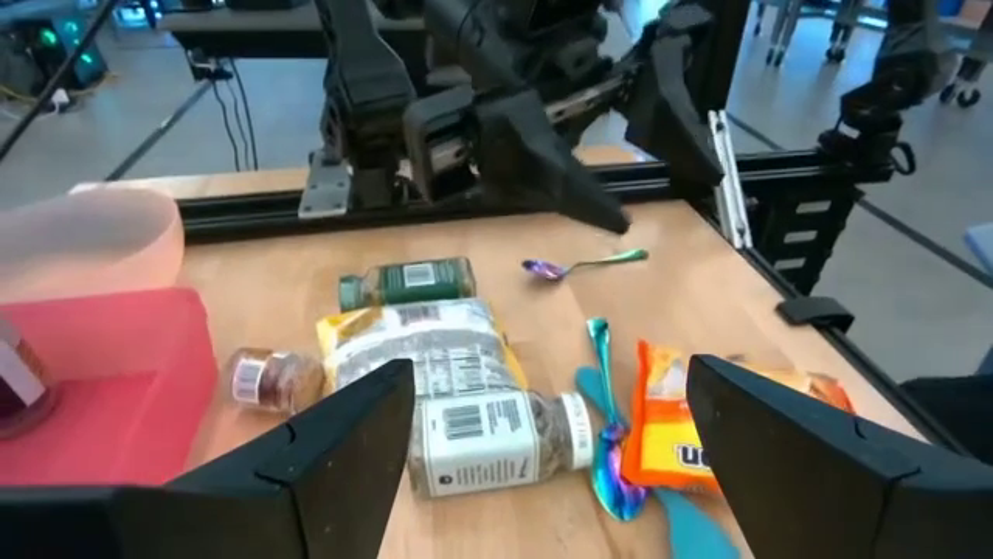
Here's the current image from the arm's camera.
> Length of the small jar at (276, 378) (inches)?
2.2
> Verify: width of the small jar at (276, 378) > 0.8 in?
Yep.
